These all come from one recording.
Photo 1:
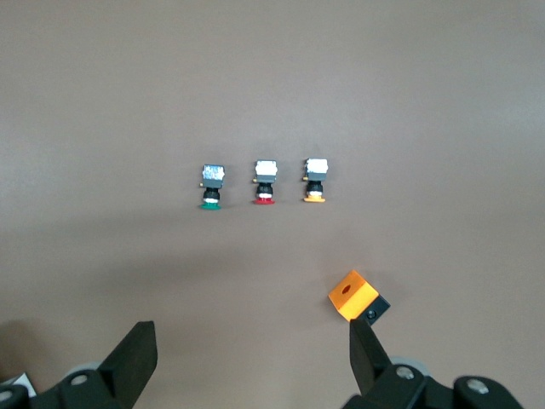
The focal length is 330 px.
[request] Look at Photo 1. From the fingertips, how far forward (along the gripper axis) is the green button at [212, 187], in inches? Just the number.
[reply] 16.7
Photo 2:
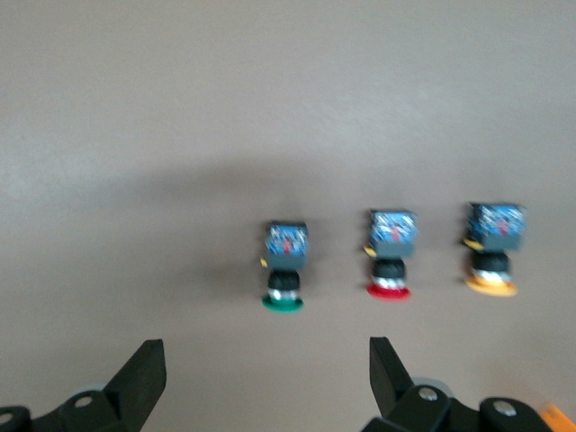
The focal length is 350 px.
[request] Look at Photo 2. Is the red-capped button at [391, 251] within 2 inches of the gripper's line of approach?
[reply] No.
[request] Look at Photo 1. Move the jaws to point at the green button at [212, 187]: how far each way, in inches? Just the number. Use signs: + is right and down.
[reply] -3.7, -1.7
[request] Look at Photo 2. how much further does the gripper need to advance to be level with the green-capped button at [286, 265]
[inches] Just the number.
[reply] 5.5
